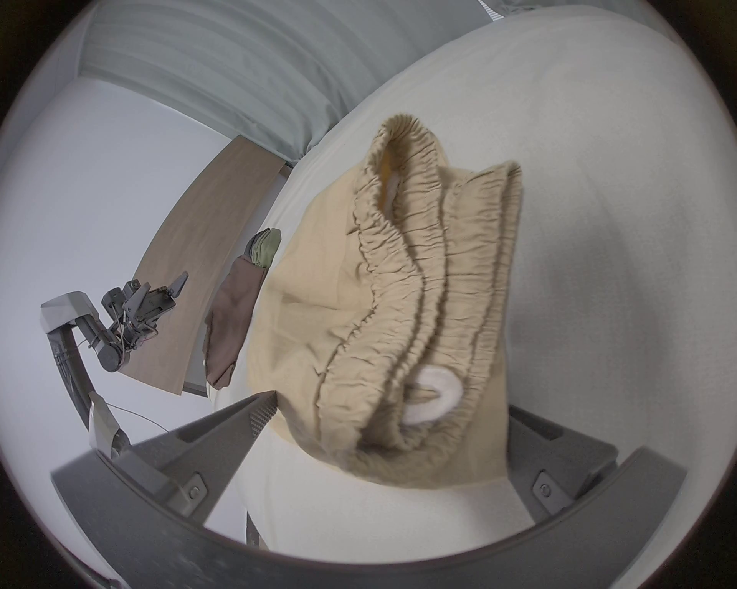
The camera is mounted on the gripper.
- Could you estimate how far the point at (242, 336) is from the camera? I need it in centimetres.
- 39.7 centimetres.
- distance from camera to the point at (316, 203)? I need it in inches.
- 8.1 inches.
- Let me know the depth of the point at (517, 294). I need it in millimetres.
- 74 millimetres.
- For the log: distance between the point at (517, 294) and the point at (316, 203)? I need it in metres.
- 0.206 metres.
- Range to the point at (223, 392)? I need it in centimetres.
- 39.2 centimetres.
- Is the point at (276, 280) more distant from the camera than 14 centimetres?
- Yes.
